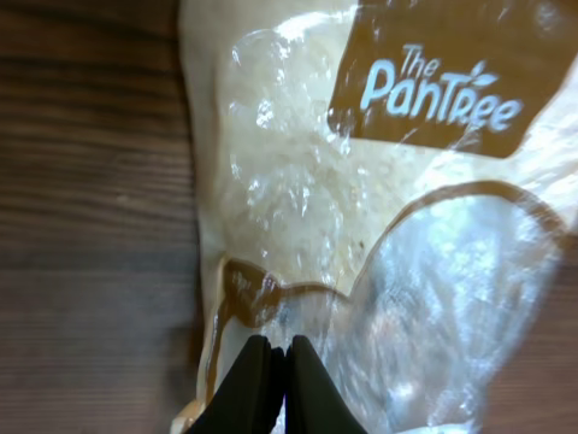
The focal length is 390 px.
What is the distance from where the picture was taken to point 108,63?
0.348 ft

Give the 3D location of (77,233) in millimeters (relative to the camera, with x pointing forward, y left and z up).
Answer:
(125, 69, -5)

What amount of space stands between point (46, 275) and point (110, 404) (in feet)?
0.218

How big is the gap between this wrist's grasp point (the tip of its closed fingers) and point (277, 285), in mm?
26

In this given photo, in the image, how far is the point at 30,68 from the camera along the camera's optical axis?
102 mm

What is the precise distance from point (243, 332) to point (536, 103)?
11.4 cm

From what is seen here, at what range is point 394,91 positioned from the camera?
11.1 cm

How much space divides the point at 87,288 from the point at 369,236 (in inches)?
3.88

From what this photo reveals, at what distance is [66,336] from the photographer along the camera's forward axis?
14.1cm

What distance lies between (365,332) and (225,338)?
47 mm

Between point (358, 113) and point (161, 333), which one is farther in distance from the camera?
point (161, 333)

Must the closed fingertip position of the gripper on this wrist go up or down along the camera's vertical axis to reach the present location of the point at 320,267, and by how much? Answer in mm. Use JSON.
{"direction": "up", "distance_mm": 19}

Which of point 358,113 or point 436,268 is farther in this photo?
point 436,268

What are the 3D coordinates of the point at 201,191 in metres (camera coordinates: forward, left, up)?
(0.124, 0.028, 0.008)

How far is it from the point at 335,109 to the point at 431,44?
0.030 m

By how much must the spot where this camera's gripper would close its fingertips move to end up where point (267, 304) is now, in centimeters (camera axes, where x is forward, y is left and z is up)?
(2.3, 0.1, 0.8)

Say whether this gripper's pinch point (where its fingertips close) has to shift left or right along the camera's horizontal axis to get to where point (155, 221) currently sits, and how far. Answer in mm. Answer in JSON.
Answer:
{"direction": "left", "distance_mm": 39}

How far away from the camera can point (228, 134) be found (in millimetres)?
104

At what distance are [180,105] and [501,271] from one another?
0.122 metres

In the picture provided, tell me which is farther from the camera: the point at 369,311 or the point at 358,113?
the point at 369,311

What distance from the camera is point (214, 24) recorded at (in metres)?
0.097

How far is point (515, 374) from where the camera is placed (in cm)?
20.2

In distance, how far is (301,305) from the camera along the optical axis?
0.121 m

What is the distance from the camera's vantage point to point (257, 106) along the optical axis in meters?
0.103

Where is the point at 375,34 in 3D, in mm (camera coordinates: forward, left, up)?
(101, -22, 47)
